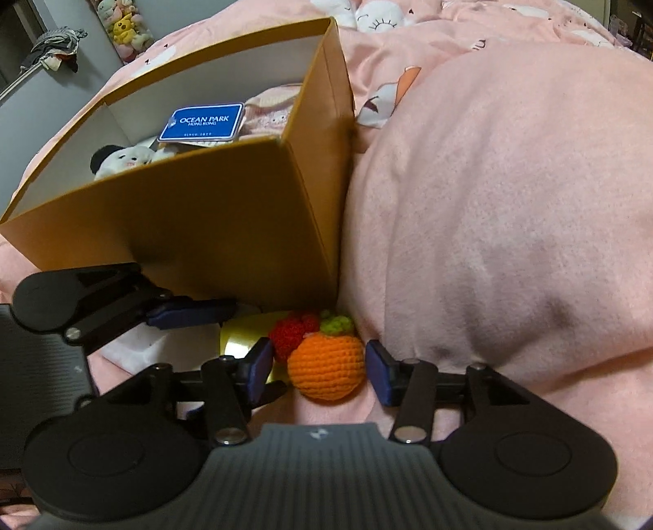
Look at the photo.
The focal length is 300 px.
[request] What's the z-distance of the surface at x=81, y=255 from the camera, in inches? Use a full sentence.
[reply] Seen from the camera, the surface at x=81, y=255 lies at a depth of 6.4 in.
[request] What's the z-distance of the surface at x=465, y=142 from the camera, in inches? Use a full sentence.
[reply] Seen from the camera, the surface at x=465, y=142 lies at a depth of 4.0 in.
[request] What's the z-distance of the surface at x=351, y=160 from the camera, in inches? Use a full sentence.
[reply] Seen from the camera, the surface at x=351, y=160 lies at a depth of 8.6 in.
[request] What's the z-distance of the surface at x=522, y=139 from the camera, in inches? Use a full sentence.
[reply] Seen from the camera, the surface at x=522, y=139 lies at a depth of 3.2 in.
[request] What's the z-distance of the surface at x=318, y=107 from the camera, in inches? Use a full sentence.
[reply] Seen from the camera, the surface at x=318, y=107 lies at a depth of 5.1 in.
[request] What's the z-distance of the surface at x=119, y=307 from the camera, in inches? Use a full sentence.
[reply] Seen from the camera, the surface at x=119, y=307 lies at a depth of 5.3 in.
